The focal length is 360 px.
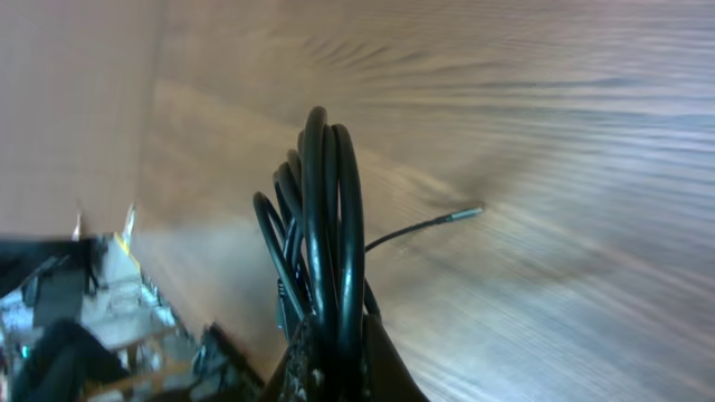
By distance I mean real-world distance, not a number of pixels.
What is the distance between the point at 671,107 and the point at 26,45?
0.910 meters

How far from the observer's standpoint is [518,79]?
0.316 m

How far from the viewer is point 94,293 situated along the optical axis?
2.977 meters

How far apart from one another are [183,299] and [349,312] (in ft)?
2.346

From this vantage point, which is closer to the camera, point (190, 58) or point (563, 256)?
point (563, 256)

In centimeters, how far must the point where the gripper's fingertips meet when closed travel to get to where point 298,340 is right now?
2.2

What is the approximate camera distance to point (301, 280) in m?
0.140

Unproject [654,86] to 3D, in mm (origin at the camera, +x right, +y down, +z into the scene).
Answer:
(215, -81, 258)

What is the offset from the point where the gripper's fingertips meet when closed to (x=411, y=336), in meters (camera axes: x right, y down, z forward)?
(0.061, 0.110, 0.286)

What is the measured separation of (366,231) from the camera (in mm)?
419

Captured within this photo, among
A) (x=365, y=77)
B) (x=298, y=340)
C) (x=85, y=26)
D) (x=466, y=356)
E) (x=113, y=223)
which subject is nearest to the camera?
(x=298, y=340)

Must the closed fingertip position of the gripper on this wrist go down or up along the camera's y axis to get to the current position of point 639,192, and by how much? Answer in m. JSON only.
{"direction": "up", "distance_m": 0.040}

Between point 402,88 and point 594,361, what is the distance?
301 mm

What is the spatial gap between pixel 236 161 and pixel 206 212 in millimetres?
126

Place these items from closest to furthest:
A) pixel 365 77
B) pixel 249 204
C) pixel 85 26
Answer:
1. pixel 365 77
2. pixel 249 204
3. pixel 85 26

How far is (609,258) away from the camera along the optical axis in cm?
27.4

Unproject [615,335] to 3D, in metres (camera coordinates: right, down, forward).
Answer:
(0.197, 0.103, 0.271)

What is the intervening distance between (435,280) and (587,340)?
13.4 cm

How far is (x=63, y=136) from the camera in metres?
0.713

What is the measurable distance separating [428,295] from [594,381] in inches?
5.90

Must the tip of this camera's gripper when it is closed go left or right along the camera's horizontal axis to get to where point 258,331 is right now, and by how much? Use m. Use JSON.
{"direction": "left", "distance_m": 0.144}

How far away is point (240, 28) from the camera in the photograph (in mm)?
585

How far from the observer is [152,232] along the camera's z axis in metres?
0.789

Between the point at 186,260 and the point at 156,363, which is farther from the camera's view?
the point at 156,363

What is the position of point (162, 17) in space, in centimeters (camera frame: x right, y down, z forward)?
(-41.0, -38.9, 76.8)

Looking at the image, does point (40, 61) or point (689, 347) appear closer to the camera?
point (689, 347)

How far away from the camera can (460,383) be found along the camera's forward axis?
0.347 meters
